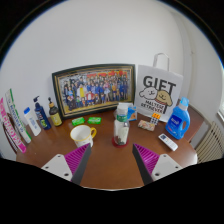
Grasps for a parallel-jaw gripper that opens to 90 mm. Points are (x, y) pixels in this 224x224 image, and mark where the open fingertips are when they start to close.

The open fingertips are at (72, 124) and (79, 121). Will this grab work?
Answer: No

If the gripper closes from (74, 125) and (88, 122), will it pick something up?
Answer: No

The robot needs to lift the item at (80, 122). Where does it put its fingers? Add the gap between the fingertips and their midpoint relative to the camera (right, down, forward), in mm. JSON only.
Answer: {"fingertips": [[72, 124], [84, 120]], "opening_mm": 90, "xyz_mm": [-224, 73, 544]}

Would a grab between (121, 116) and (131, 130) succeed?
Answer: No

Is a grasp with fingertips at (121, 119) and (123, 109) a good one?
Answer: Yes

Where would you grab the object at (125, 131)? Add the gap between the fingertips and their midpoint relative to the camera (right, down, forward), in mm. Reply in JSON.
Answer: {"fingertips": [[111, 115], [131, 111]], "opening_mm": 84, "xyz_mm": [35, 8, 329]}

